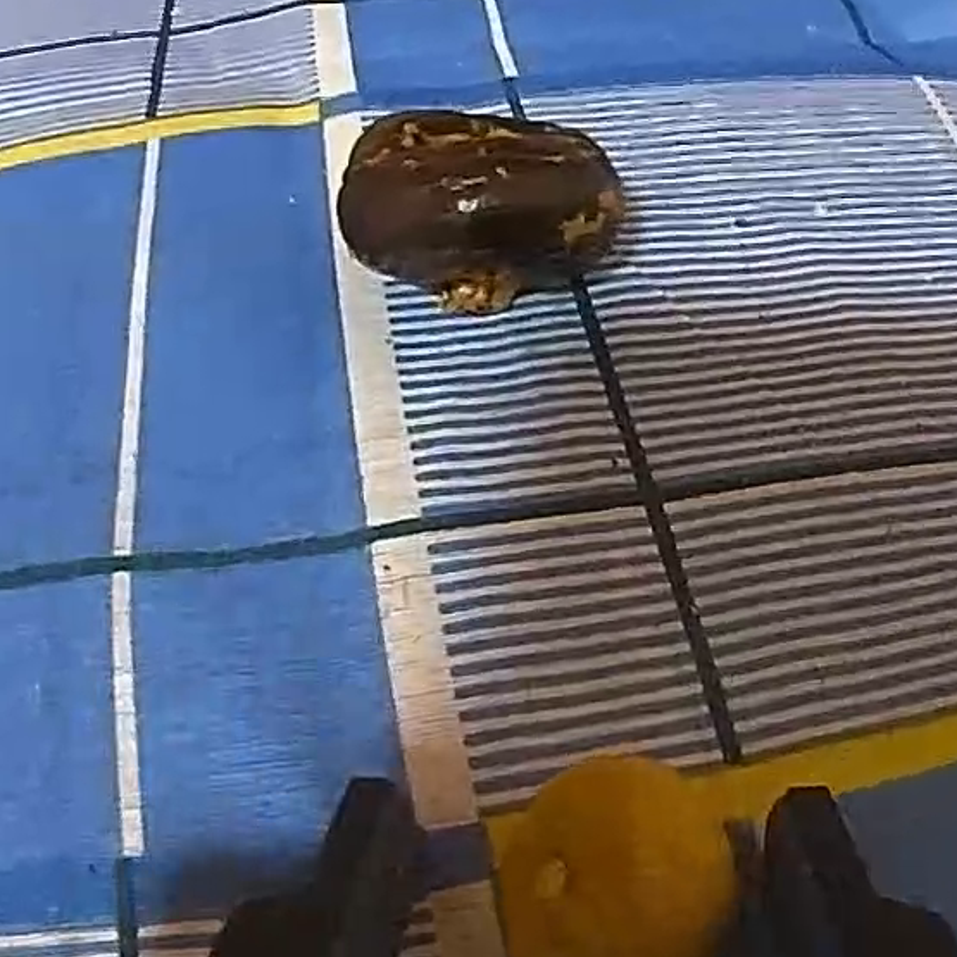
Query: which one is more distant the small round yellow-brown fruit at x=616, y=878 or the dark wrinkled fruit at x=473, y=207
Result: dark wrinkled fruit
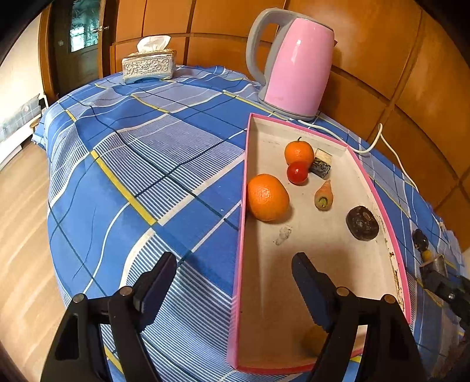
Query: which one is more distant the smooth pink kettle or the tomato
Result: smooth pink kettle
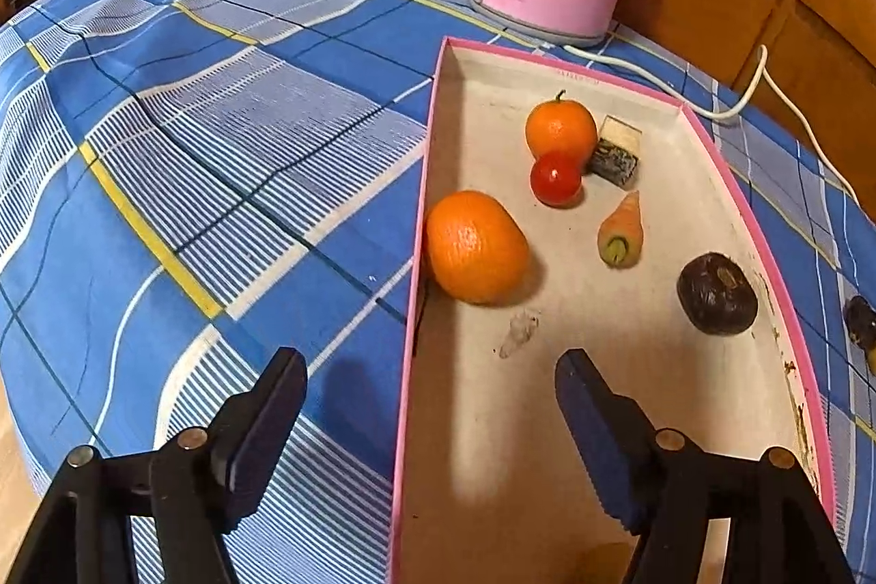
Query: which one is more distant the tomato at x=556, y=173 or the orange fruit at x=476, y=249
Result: tomato
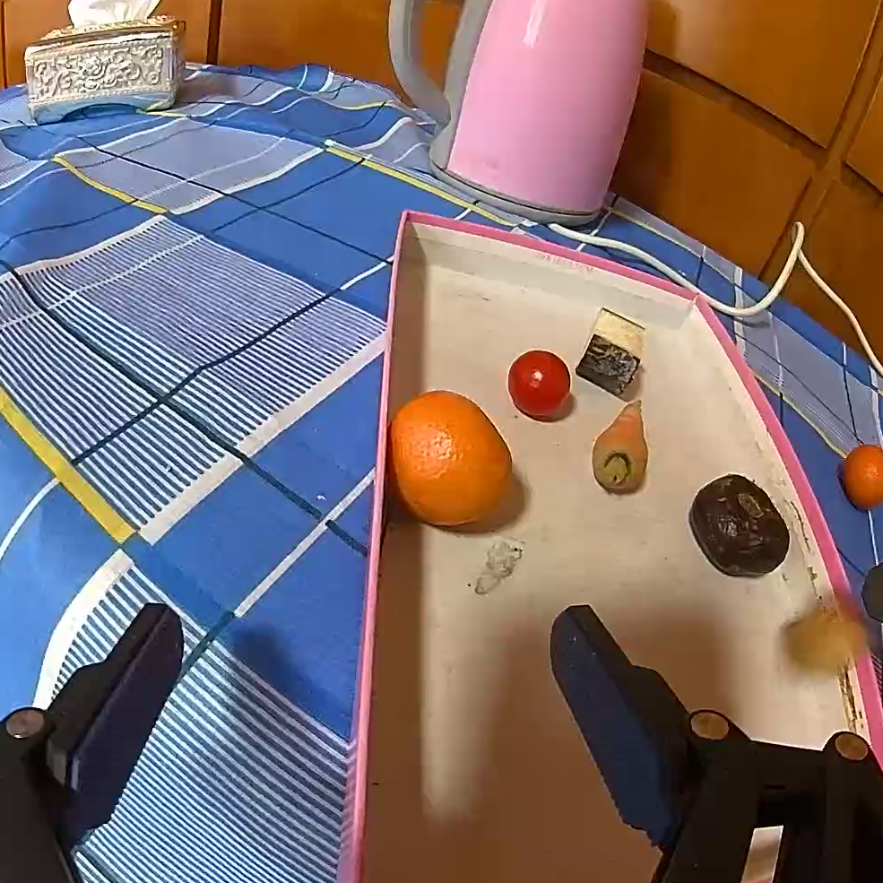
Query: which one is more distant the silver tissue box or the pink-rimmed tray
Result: silver tissue box
